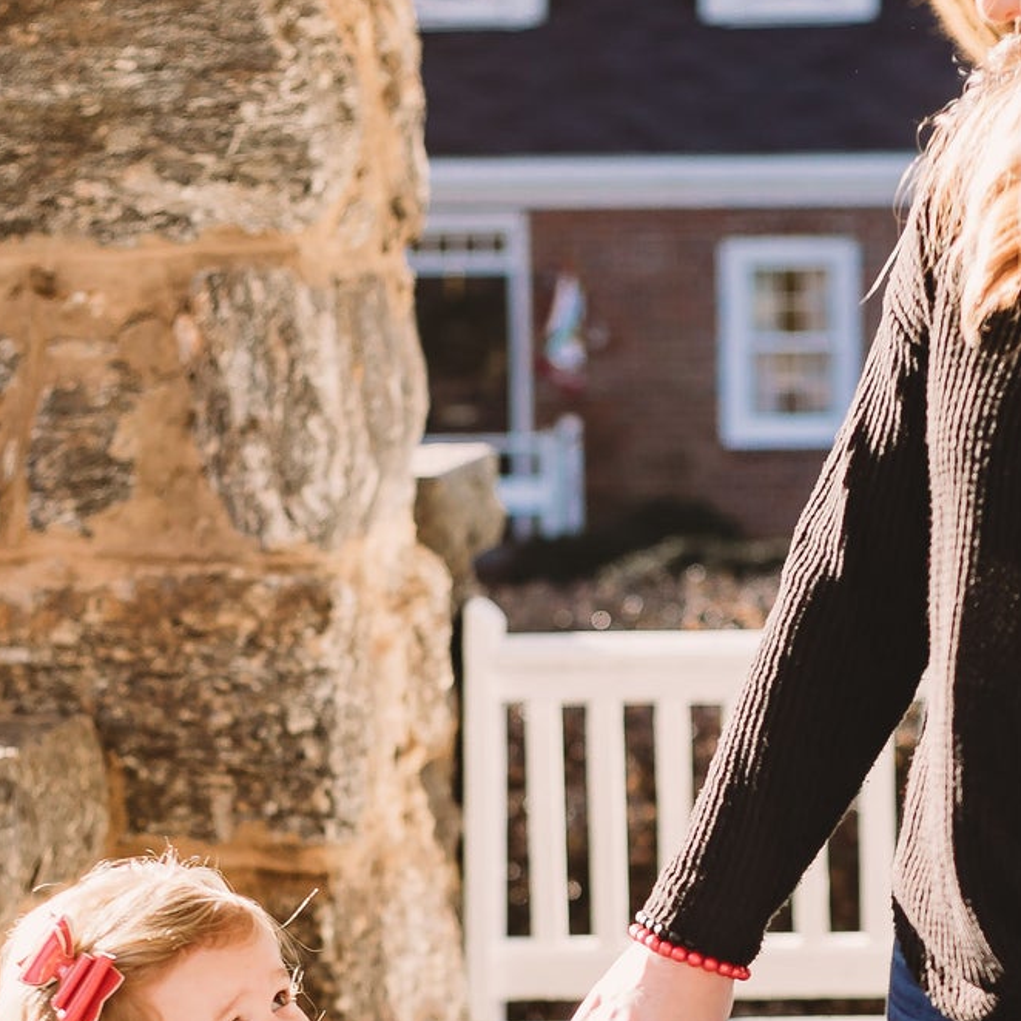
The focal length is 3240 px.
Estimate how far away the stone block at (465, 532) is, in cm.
559.4
